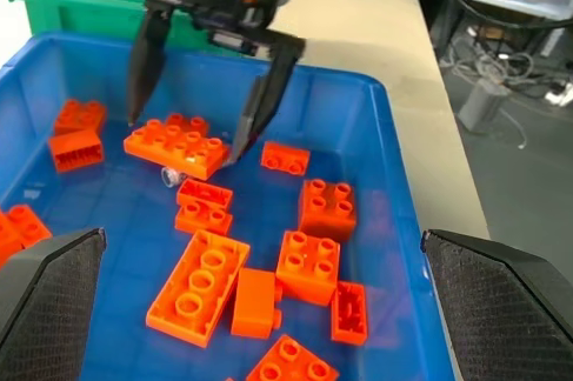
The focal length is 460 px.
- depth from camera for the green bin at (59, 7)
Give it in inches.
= 12.6
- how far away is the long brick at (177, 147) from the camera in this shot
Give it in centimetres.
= 28.0
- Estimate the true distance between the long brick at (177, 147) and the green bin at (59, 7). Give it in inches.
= 5.5
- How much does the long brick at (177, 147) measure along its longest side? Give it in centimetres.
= 6.1
